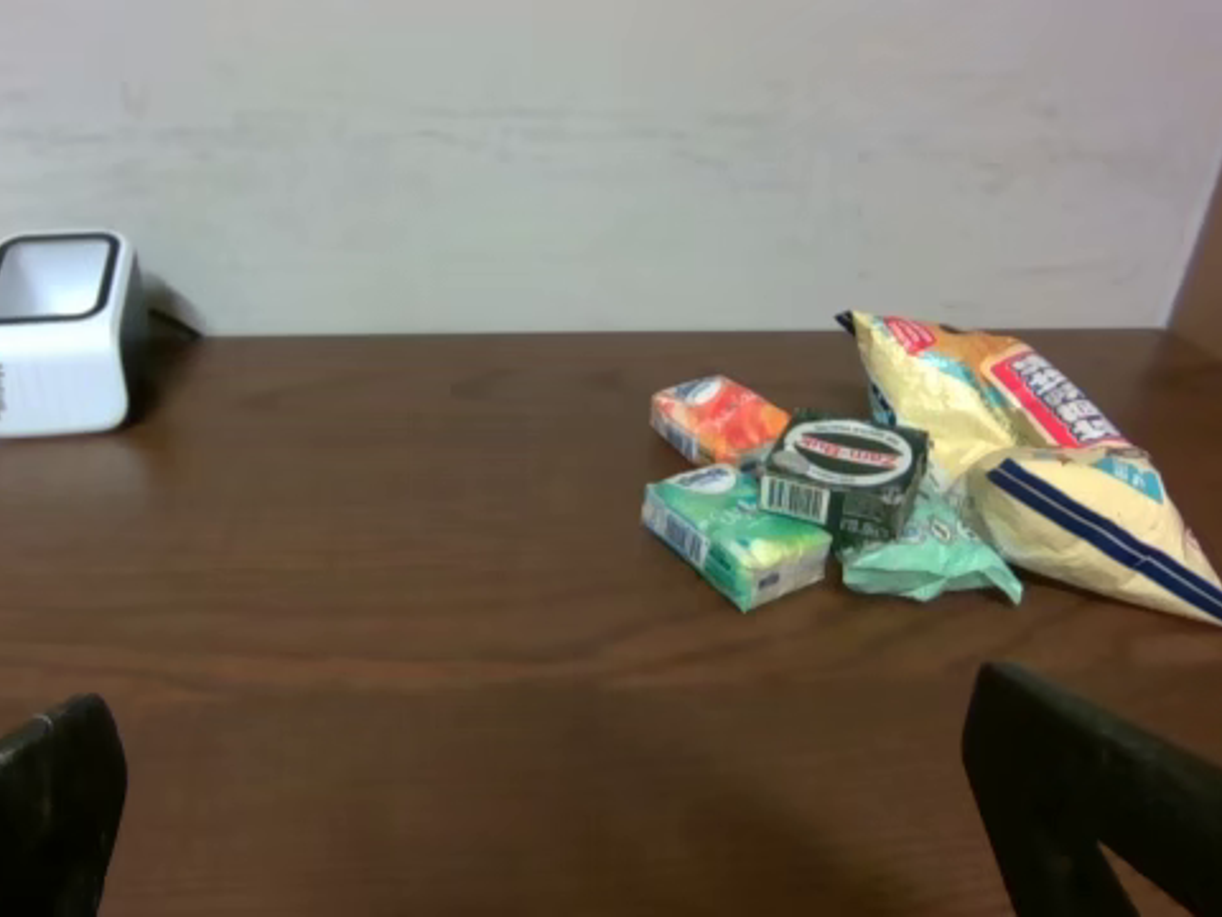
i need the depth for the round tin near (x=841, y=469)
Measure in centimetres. 36.6
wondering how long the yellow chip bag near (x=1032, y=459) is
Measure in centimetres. 19.6
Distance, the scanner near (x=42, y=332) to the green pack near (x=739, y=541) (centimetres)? 37.3
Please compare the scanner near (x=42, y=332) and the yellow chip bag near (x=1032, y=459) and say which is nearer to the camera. yellow chip bag
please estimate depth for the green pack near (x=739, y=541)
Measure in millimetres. 360
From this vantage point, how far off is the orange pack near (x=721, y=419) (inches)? 17.9
